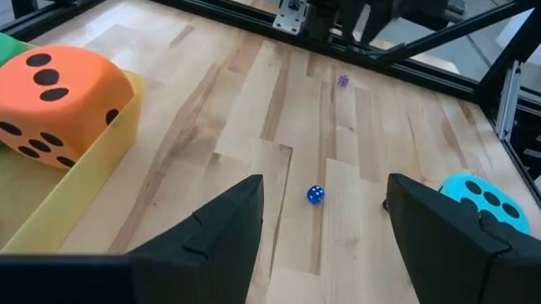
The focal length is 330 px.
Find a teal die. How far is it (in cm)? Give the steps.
Location: (464, 187)
Opposite edges: (447, 178), (527, 218)
Size in pixels = √((527 − 447)² + (218 − 178)²) = 89 px
Physical size ≈ 8.0 cm
Distance = focal length × physical size / size in pixels = 330 × 8.0 / 89 = 29.7 cm
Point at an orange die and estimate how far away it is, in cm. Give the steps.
Location: (57, 92)
Opposite edges: (10, 146), (92, 52)
Size in pixels = √((92 − 10)² + (146 − 52)²) = 125 px
Physical size ≈ 10.1 cm
Distance = focal length × physical size / size in pixels = 330 × 10.1 / 125 = 26.7 cm
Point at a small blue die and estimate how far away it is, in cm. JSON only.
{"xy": [314, 192], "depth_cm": 34.7}
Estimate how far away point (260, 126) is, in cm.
41.9
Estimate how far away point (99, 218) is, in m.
0.27
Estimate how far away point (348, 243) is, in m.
0.32
